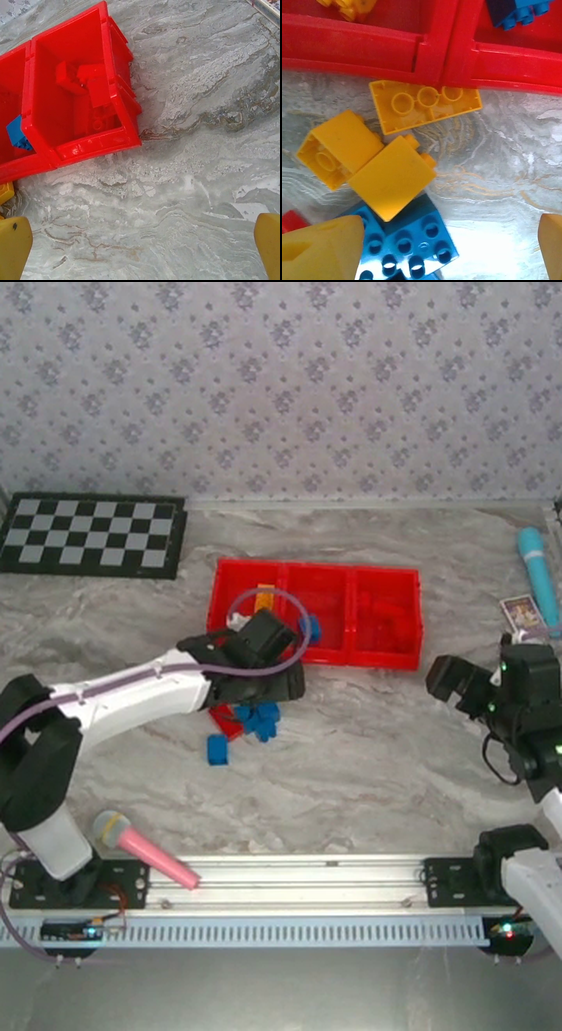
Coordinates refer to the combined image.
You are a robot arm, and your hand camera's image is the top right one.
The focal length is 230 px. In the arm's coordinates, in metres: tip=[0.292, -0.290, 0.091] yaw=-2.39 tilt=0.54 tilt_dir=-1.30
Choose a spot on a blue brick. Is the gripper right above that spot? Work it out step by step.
Blue brick: pixel (417, 234)
Going straight down, the gripper lands at: (425, 196)
Offset right in the image ≈ -0.007 m
Offset up in the image ≈ -0.018 m
Image right, in the arm's axes = (cos(yaw), sin(yaw)) = (cos(-2.39), sin(-2.39)) = (-0.731, -0.683)
Image up, in the arm's axes = (-sin(yaw), cos(yaw)) = (0.683, -0.731)
Move = offset right · image right + offset up · image up = -0.007 · (-0.731, -0.683) + (-0.018) · (0.683, -0.731) = (-0.007, 0.018) m
New position = tip + move = (0.292, -0.290) + (-0.007, 0.018) = (0.285, -0.272) m
Distance to move = √((-0.007)² + 0.018²) = 0.019 m
Lined up (within 0.02 m)? 0.019 < 0.02, so yes
